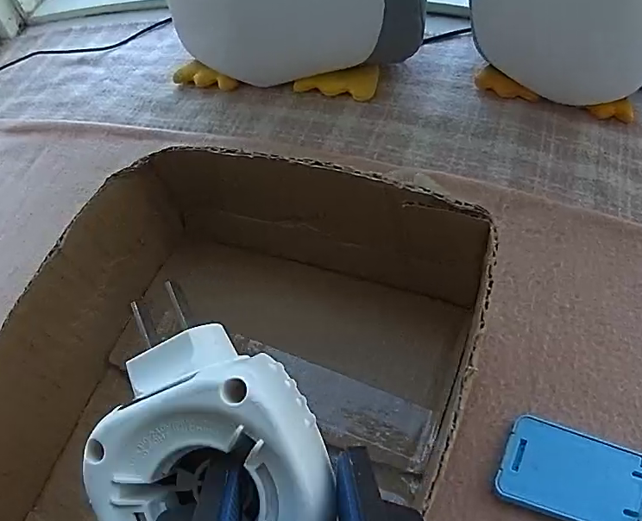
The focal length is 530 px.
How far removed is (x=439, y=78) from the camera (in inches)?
13.27

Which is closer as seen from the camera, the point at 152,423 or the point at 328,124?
the point at 152,423

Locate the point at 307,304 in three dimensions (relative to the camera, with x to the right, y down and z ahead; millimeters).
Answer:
(-6, 20, 239)

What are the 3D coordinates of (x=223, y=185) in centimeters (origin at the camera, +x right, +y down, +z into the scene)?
(-4.3, -3.4, 23.7)

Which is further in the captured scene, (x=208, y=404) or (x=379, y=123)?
(x=379, y=123)

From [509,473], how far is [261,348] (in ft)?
0.39

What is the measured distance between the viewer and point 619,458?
0.585 ft

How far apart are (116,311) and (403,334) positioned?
134mm

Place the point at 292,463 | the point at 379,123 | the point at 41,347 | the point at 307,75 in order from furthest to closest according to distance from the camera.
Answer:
the point at 307,75, the point at 379,123, the point at 41,347, the point at 292,463

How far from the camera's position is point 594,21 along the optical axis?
0.813ft

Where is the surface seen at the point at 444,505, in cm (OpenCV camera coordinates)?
(4.9, 9.2, 18.4)

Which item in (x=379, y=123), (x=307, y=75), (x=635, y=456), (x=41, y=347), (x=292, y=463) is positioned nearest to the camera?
(x=292, y=463)

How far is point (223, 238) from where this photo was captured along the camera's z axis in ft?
0.87

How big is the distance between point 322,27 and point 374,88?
5.3cm

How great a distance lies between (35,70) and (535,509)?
54.1cm

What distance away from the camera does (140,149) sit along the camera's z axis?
33.4 cm

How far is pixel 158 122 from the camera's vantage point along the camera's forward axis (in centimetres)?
35.2

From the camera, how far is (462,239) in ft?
0.63

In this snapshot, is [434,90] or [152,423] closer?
[152,423]

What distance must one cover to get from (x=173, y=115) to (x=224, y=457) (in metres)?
0.30

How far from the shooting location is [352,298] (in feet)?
0.78

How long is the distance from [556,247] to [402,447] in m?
0.13

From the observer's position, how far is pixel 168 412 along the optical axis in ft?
0.35
